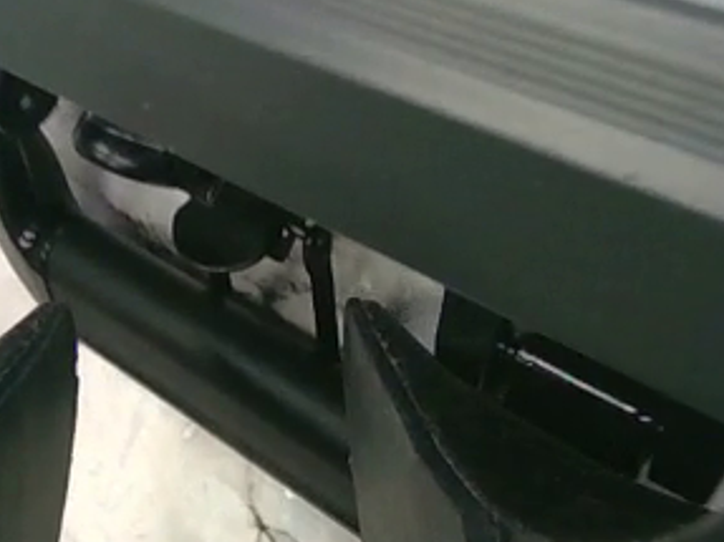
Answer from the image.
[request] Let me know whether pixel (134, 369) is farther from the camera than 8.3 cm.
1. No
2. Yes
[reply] 2.
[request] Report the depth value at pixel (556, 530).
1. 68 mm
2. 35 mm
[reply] 1.
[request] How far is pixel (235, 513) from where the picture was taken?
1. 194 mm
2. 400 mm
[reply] 1.
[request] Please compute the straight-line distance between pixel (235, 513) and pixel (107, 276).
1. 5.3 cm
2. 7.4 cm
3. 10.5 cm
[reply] 1.
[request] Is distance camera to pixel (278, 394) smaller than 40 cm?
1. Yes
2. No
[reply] 1.
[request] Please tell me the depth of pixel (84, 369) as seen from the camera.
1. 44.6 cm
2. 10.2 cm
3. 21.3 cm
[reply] 3.
